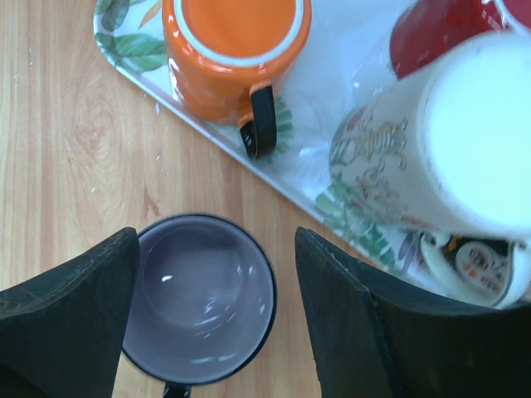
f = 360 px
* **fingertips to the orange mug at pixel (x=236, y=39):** 10.9 centimeters
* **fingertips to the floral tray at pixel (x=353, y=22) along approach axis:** 20.8 centimeters
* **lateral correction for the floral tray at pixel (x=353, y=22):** right
